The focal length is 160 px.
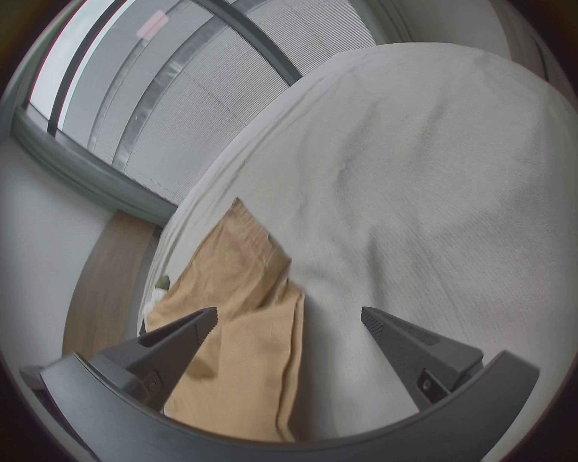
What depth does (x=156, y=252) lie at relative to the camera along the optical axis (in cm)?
93.9

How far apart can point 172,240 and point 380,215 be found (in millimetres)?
883

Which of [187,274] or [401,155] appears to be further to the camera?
[187,274]

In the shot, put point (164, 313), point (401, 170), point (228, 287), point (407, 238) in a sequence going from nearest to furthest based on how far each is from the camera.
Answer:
point (407, 238) → point (401, 170) → point (228, 287) → point (164, 313)

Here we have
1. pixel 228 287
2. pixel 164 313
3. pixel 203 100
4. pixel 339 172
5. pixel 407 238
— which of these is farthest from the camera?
pixel 203 100

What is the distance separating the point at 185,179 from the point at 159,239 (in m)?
0.592

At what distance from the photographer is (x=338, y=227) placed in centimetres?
14.4

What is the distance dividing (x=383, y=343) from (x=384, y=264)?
57 mm

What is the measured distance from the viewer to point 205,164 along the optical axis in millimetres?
1054

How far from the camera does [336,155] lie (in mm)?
194

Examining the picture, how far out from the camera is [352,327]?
98 millimetres

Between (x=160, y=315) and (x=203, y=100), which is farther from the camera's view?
(x=203, y=100)

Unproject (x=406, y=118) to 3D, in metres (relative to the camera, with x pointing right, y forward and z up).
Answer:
(0.151, 0.142, 0.146)

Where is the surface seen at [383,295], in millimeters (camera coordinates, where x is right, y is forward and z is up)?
(66, 94, -44)

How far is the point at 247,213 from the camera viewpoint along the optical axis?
272mm

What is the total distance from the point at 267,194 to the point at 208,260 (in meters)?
0.170

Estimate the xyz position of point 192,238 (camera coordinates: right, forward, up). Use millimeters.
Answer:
(-300, 440, -19)

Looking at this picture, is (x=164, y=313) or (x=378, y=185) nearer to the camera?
(x=378, y=185)

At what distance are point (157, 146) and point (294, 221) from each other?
1.335 meters

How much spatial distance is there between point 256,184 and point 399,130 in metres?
0.262

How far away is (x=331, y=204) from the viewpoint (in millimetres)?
162

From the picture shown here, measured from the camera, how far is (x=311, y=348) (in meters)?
0.108

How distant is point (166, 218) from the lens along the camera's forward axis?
1.149 m
